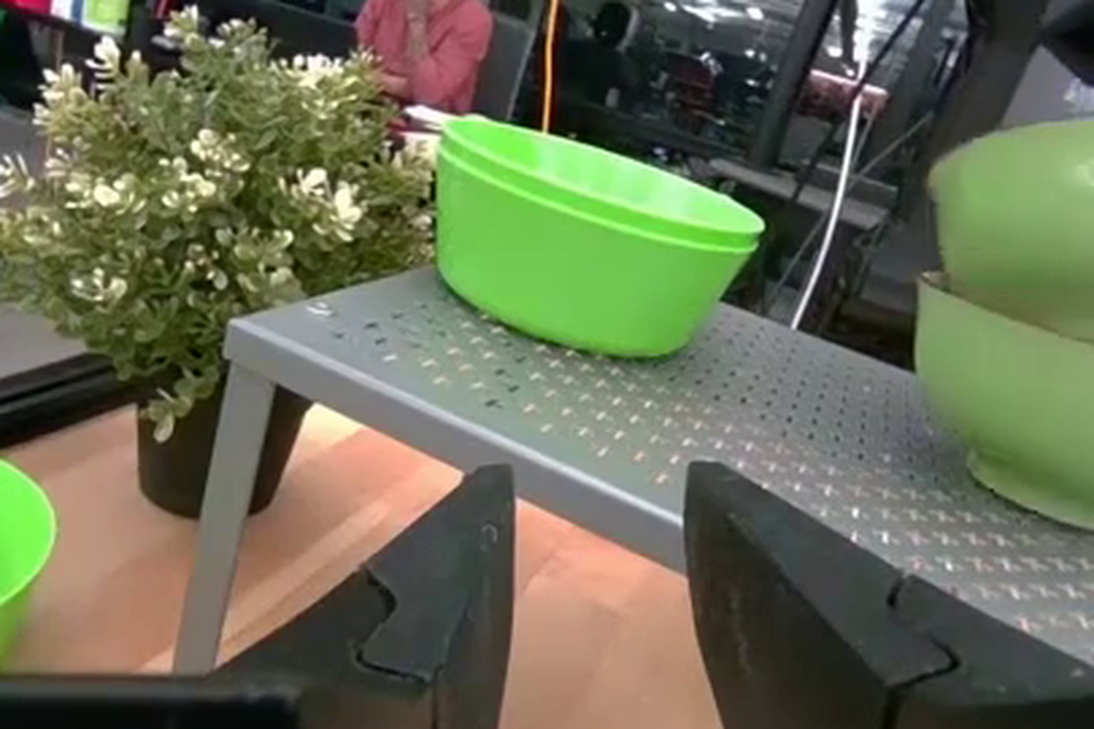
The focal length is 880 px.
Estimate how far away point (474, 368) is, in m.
0.25
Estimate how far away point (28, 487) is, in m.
0.32
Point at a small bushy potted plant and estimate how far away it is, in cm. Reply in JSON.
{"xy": [222, 198], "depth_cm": 31.3}
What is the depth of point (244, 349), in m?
0.23
